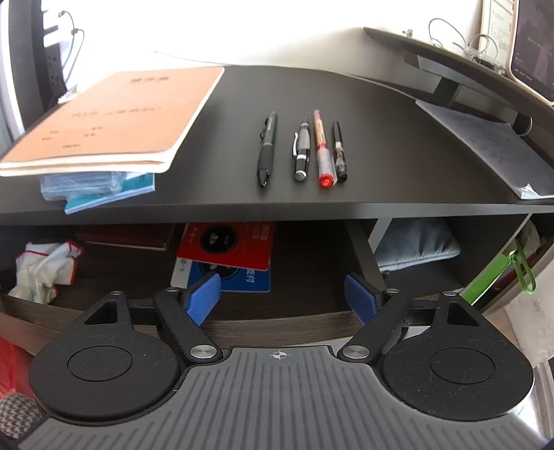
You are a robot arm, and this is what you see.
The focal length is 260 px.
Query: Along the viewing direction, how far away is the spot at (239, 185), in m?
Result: 0.191 m.
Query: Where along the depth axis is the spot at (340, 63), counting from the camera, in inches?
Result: 20.1 in.
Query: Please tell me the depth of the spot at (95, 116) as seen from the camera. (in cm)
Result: 16.5 cm.
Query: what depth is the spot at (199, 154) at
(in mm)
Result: 216 mm.
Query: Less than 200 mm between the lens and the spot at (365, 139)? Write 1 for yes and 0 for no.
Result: 0
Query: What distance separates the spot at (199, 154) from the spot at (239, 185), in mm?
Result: 58 mm.
